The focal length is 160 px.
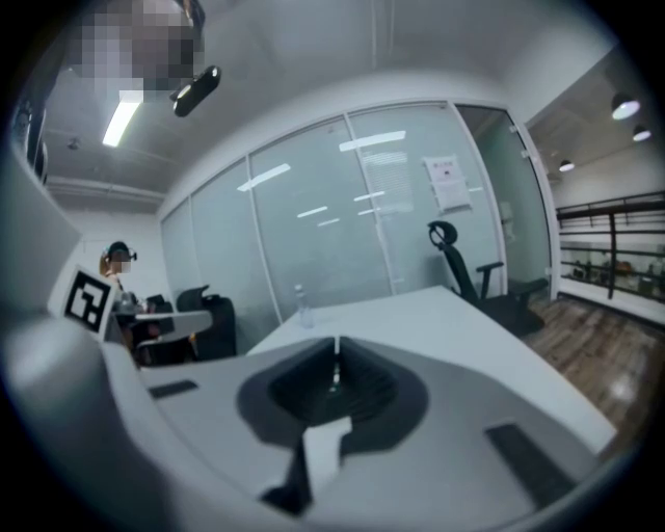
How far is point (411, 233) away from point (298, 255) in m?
0.963

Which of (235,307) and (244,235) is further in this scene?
(235,307)

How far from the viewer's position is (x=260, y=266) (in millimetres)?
1442

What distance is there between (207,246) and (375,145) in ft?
7.004

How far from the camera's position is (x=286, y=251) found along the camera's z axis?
4.497 ft

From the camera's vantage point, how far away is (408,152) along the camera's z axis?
1092 mm

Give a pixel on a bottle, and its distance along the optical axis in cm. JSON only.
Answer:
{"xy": [302, 309], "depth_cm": 76.6}

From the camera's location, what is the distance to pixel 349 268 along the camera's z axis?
4.167 ft

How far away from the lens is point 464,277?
675mm

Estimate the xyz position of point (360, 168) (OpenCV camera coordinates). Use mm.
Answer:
(196, -782, 1184)

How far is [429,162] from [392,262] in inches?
35.86

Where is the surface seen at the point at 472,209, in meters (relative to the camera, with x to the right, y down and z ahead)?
(1.140, -0.446, 1.032)

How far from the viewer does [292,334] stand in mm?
744

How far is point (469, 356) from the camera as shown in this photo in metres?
0.305

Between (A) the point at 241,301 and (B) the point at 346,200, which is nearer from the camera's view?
(B) the point at 346,200

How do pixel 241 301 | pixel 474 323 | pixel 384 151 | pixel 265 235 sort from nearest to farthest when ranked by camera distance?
pixel 474 323
pixel 384 151
pixel 265 235
pixel 241 301

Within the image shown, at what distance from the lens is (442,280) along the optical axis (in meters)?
1.135

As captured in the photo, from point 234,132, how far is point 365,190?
6.117 ft
